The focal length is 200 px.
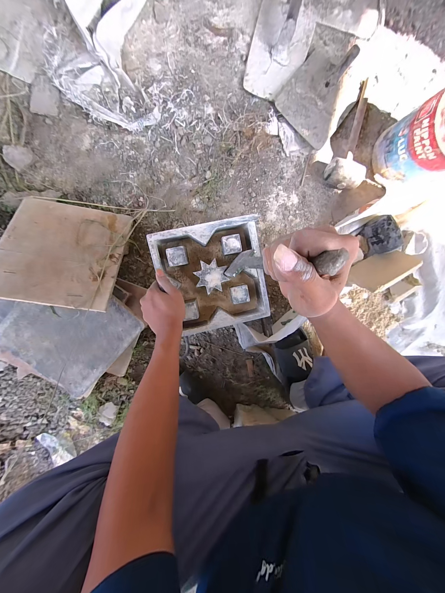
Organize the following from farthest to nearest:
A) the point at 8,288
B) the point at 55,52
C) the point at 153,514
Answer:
the point at 55,52 > the point at 8,288 > the point at 153,514

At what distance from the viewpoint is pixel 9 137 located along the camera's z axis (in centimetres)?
46.7

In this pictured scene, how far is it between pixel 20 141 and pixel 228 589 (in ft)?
2.932

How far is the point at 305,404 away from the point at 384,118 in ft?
2.672

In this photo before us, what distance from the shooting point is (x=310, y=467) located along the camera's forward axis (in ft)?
1.165

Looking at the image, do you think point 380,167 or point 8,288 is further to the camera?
point 380,167

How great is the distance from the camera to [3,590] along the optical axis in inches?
6.65

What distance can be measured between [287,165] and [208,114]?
0.241 m

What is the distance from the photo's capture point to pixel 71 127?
48.5cm

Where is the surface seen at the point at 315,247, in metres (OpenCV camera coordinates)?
(0.076, -0.040, 0.164)

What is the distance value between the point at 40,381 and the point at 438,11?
142.6 centimetres

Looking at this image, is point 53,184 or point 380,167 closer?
point 53,184

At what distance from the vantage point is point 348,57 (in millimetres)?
475

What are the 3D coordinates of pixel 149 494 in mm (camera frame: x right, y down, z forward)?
(-79, 214, 218)

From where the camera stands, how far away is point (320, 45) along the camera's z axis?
516 mm

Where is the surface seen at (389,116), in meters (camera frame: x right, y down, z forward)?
(0.460, -0.493, 0.555)

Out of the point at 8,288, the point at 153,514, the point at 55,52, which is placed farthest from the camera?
the point at 55,52

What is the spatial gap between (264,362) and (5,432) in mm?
747

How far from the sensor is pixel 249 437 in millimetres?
402

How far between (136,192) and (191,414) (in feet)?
1.877

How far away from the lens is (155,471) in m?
0.231

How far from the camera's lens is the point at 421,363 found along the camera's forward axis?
38.6 cm

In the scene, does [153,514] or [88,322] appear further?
[88,322]
